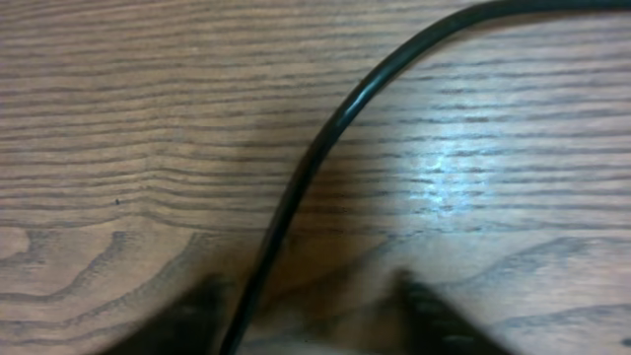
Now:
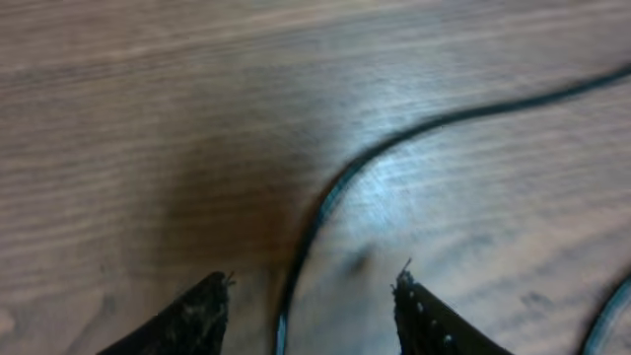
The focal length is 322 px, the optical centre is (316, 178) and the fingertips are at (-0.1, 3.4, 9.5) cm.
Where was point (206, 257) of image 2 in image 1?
[224, 209]
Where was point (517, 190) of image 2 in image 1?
out of view
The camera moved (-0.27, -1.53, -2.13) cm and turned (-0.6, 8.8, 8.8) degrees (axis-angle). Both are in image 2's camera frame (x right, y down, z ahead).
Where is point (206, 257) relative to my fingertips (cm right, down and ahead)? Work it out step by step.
Match in image 1: (224, 209)
Lens distortion: small
Without the rotation = (224, 209) rotated by (0.6, -8.8, -8.8) degrees = (174, 226)
Parallax in x = 174 - 206 = -32 px
Pixels from centre = 174 - 316 = -142 px
Depth = (focal length * move right - pixels from centre * move ahead) / parallax = (322 * (-0.27) - (-142) * (-2.13)) / (-32) = (-86.94 - 302.46) / (-32) = -389.4 / (-32) = 12.2 cm
Right of the camera = (x - centre x) * depth / focal length = (206 - 316) * 12.2 / 322 = -4.2 cm
Down from the camera = (y - centre y) * depth / focal length = (257 - 178) * 12.2 / 322 = 3.0 cm
Offset = (right, down, depth) - fingertips = (-4.2, 3.0, 12.2) - (-0.1, 3.4, 9.5) = (-4.1, -0.4, 2.7) cm
Is that point where the fingertips would close? no
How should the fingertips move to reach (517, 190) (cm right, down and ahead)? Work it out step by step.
Match in image 1: out of view, so can't triangulate
Depth ~ 12.4 cm
Right of the camera = (x - centre x) * depth / focal length = (517 - 316) * 12.4 / 322 = 7.7 cm
Down from the camera = (y - centre y) * depth / focal length = (190 - 178) * 12.4 / 322 = 0.5 cm
Offset = (right, down, depth) - fingertips = (7.7, 0.5, 12.4) - (-0.1, 3.4, 9.5) = (7.8, -2.9, 2.9) cm
Is that point where the fingertips would close? no
